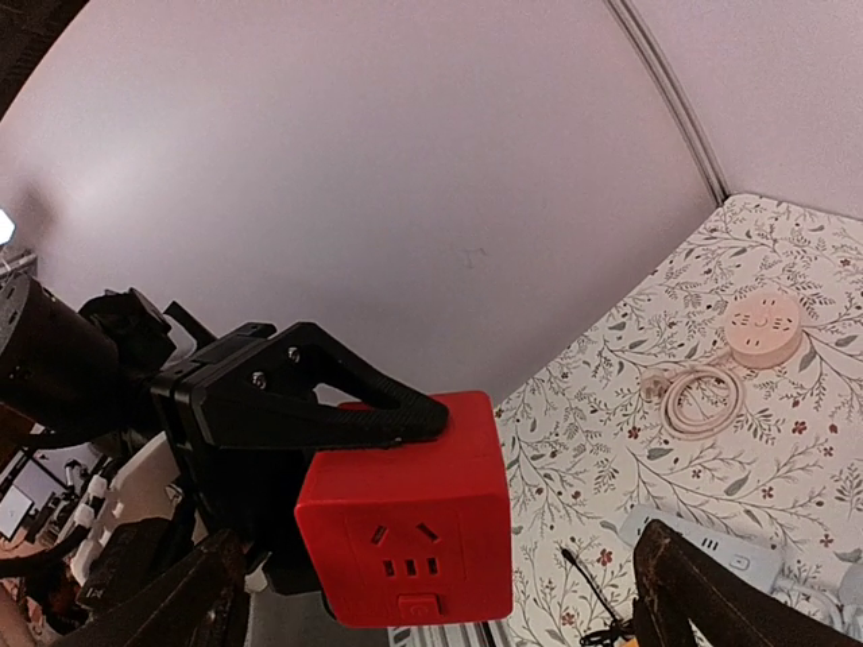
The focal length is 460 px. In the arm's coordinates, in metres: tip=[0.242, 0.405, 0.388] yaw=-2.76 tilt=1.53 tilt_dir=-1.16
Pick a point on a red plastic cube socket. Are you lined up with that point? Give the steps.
Red plastic cube socket: pixel (406, 525)
Where the gripper would land, going straight down: below the picture
Offset right in the picture ~ -0.013 m
Offset up in the picture ~ 0.018 m
Picture right, in the arm's axes = (cos(yaw), sin(yaw)) = (cos(-2.76), sin(-2.76)) = (-0.928, -0.372)
Picture up, in the arm's axes = (-sin(yaw), cos(yaw)) = (0.372, -0.928)
Move = offset right * picture right + offset up * picture up = -0.013 * (-0.928, -0.372) + 0.018 * (0.372, -0.928) = (0.019, -0.012) m
Target = tip + move = (0.242, 0.405) + (0.019, -0.012) = (0.261, 0.393) m
Length of the move = sqrt(0.019**2 + (-0.012)**2) = 0.022 m
Lined up (within 0.02 m)? 0.022 >= 0.02, so no
